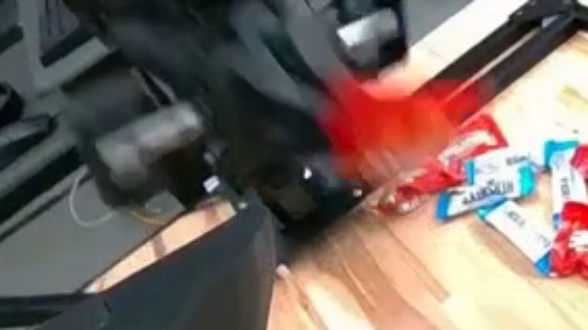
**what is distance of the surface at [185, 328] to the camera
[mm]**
78 mm, roughly.

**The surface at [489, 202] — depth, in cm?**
60 cm or so.

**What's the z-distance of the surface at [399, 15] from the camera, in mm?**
Roughly 370 mm.

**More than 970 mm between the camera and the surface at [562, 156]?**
No.

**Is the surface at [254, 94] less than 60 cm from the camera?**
Yes.

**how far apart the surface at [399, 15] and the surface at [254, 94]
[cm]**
They're about 11 cm apart.

